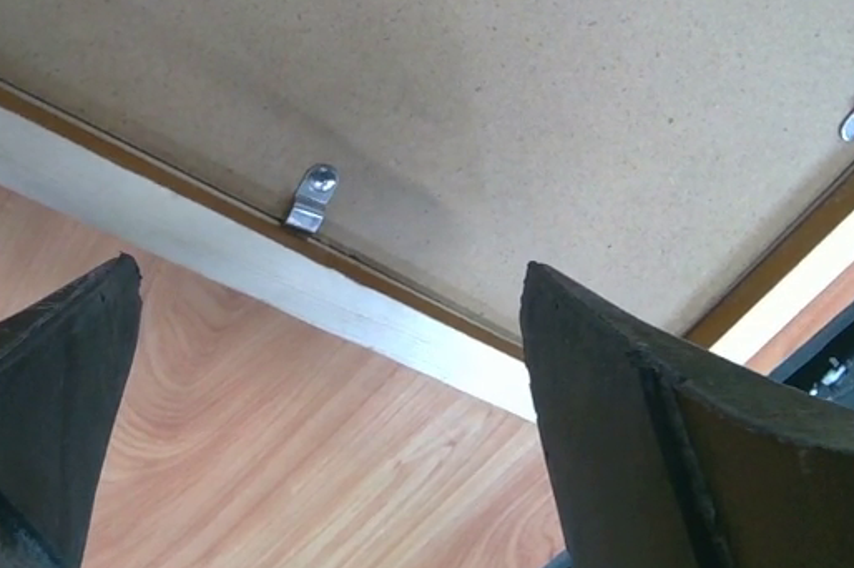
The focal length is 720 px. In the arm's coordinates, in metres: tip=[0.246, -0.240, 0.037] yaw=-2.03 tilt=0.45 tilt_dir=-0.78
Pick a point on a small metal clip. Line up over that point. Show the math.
Small metal clip: at (323, 176)
Spot straight below the gripper: (312, 221)
Error right in the image ≈ 0.004 m
Error up in the image ≈ 0.011 m
Image right, in the arm's axes = (cos(yaw), sin(yaw)) = (cos(-2.03), sin(-2.03)) = (-0.443, -0.896)
Image up, in the arm's axes = (-sin(yaw), cos(yaw)) = (0.896, -0.443)
Move = error right × image right + error up × image up = 0.004 × (-0.443, -0.896) + 0.011 × (0.896, -0.443) = (0.008, -0.008) m
Goal = tip + move = (0.246, -0.240) + (0.008, -0.008) = (0.254, -0.248) m
Distance to move = √(0.008² + (-0.008)²) = 0.011 m
Already lined up (within 0.02 m)? 0.011 < 0.02, so yes
